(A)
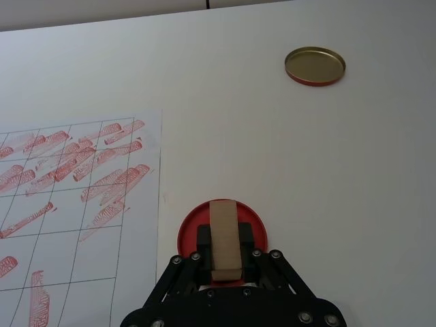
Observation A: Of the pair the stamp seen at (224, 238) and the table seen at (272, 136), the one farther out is the table.
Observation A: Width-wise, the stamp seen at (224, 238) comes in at 1.7 cm.
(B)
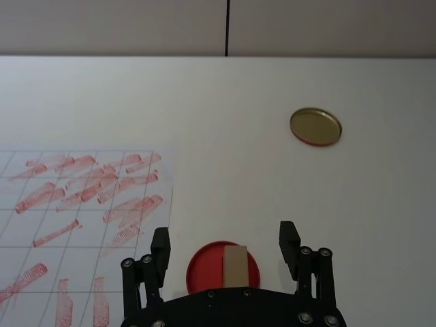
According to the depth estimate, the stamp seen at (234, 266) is 21.8 cm from the camera.
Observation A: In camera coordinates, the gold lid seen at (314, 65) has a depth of 29.6 cm.
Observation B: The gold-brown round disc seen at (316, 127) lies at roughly 34.0 cm from the camera.
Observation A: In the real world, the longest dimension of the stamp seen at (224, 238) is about 4.9 cm.
